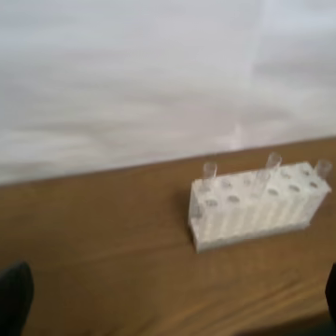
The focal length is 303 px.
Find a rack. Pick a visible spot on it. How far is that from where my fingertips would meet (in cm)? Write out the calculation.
Where the fingertips would meet: at (178, 280), depth ≈ 9.7 cm
Rack: at (260, 207), depth ≈ 38.9 cm
Ahead = object depth - fingertip depth = 38.9 - 9.7 = 29.2 cm
Right of the fingertips ≈ 10.5 cm
Down from the fingertips ≈ 1.4 cm
Total distance = √(ahead² + right² + down²) = √(29.2² + 10.5² + 1.4²) = 31.1 cm
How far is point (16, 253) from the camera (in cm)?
41.7
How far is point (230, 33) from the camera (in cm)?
41.4
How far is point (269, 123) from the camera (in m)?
0.56
